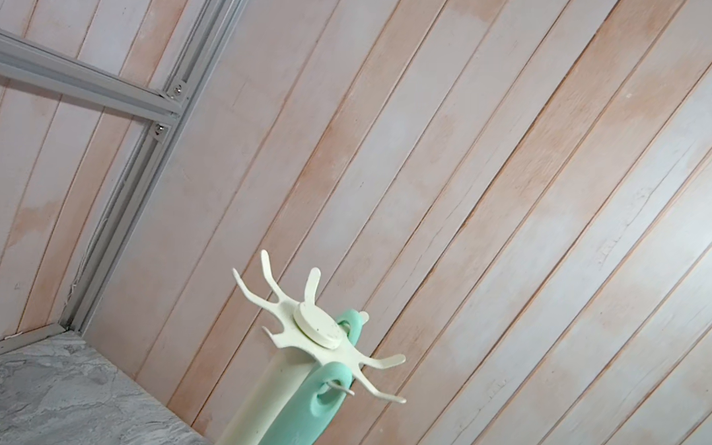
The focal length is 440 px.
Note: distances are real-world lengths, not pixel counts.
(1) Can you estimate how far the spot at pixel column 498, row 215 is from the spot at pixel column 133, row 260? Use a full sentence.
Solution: Taking depth into account, the spot at pixel column 133, row 260 and the spot at pixel column 498, row 215 are 578 millimeters apart.
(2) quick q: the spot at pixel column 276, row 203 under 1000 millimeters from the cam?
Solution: Yes
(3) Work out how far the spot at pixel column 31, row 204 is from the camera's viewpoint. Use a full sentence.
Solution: The spot at pixel column 31, row 204 lies at roughly 547 millimeters from the camera.
